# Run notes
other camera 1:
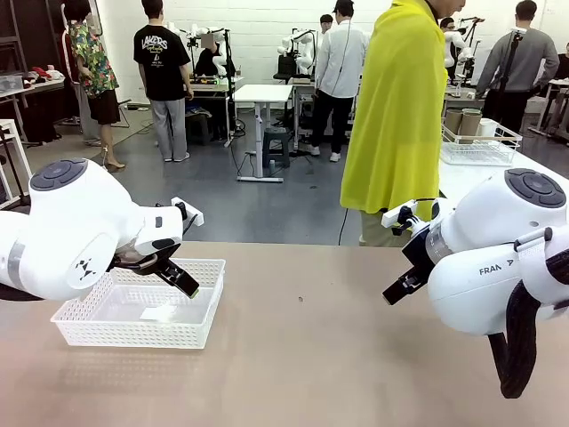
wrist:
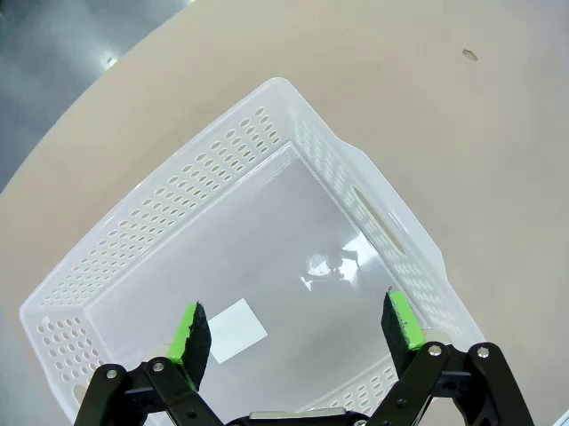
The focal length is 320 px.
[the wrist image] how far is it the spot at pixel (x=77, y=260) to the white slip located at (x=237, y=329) My estimate is 0.136 metres.
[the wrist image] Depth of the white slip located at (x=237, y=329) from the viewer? Close to 0.245 metres.
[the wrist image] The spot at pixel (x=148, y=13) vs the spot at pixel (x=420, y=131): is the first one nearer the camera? nope
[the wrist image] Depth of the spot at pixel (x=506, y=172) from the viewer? 0.227 metres or so.
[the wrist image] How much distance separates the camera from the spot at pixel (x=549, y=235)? It's 0.215 metres away.
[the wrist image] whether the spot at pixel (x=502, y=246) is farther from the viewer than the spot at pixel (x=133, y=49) nope
